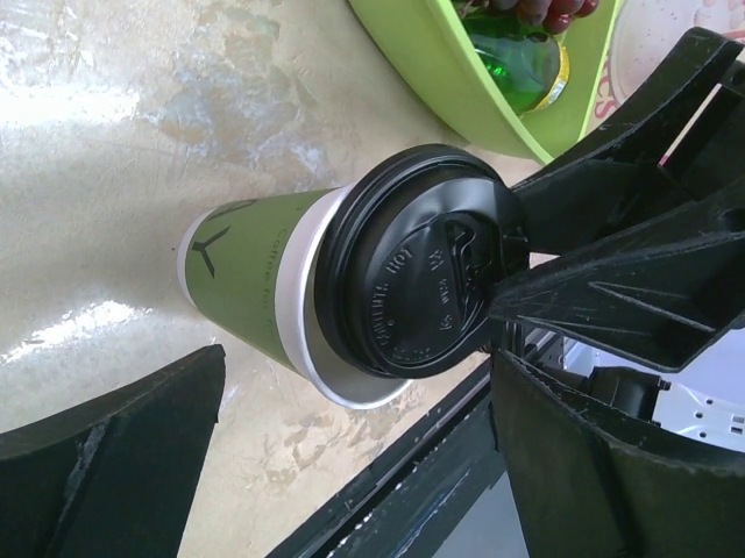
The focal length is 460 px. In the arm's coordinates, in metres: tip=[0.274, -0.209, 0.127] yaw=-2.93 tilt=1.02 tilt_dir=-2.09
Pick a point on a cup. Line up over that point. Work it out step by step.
Cup: at (250, 273)
Going straight down, the gripper lands at: (355, 357)
Gap right in the picture ≈ -0.013 m
Gap up in the picture ≈ 0.025 m
Picture right, in the arm's axes = (cos(yaw), sin(yaw)) = (cos(-2.93), sin(-2.93)) = (-0.978, -0.210)
Picture up, in the arm's axes = (-sin(yaw), cos(yaw)) = (0.210, -0.978)
Move = gap right · picture right + gap up · picture up = -0.013 · (-0.978, -0.210) + 0.025 · (0.210, -0.978) = (0.018, -0.022) m
Target = tip + move = (0.274, -0.209) + (0.018, -0.022) = (0.292, -0.231) m
Distance to move = √(0.018² + (-0.022)²) = 0.028 m
Already lined up (within 0.02 m)? 0.028 ≥ 0.02, so no
